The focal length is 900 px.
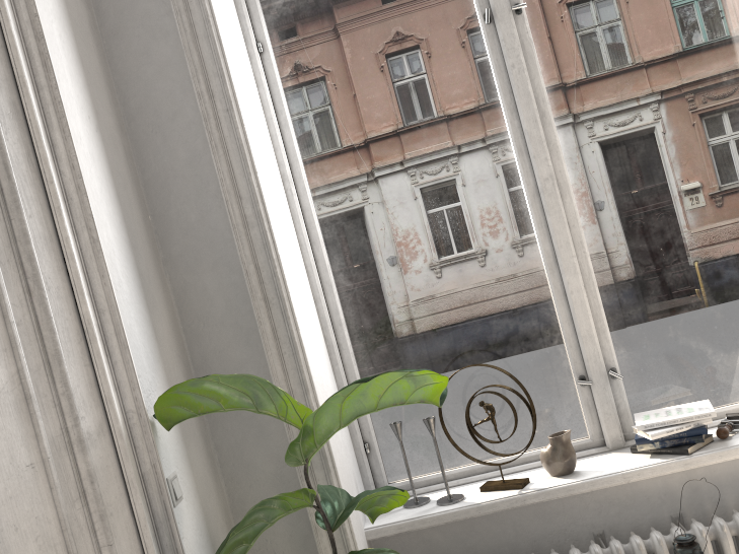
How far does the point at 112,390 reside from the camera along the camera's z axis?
6.88ft

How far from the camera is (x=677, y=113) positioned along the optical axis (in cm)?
314

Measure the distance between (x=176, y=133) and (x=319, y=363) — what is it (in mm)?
873

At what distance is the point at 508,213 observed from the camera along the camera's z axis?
320 cm

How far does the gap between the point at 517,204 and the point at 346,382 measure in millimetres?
871

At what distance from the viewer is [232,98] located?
2.73 meters

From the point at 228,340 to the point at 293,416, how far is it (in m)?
0.55

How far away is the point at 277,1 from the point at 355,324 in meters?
1.19

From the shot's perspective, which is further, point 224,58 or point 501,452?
point 501,452

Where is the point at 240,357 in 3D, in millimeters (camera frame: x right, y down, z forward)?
(-399, 250, 2763)

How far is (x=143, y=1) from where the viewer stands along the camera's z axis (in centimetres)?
274

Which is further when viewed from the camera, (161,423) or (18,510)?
(161,423)

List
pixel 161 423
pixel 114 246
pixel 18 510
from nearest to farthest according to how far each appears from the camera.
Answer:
1. pixel 18 510
2. pixel 161 423
3. pixel 114 246

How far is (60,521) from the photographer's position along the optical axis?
1.91 m

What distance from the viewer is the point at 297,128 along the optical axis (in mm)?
3233

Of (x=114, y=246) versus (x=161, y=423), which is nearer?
(x=161, y=423)

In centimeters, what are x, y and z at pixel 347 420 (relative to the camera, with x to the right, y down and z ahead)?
(-6, 37, 230)

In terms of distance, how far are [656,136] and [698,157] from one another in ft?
0.52

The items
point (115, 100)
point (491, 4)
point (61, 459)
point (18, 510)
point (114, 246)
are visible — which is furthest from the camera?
point (491, 4)

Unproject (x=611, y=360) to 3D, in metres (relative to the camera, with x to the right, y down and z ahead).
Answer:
(0.84, 0.29, 3.17)

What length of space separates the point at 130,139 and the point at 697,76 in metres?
1.91

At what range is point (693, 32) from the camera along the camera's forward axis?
3130 millimetres

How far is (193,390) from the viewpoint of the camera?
222cm
